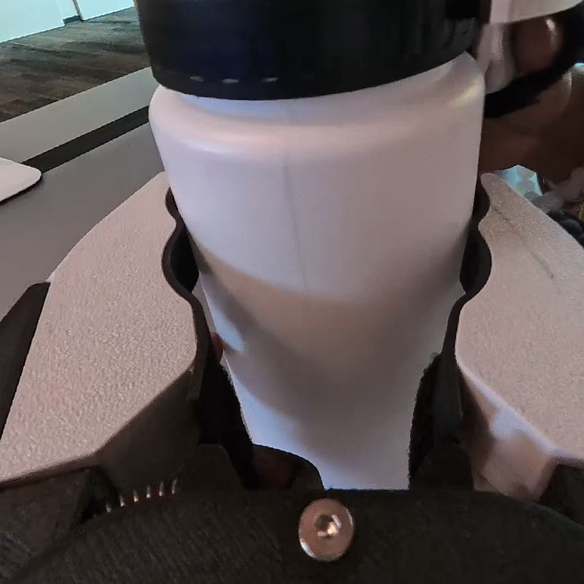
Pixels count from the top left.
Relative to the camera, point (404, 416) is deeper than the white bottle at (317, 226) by 40 mm.
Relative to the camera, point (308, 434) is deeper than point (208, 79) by 53 mm.
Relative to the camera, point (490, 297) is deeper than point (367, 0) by 23 mm.
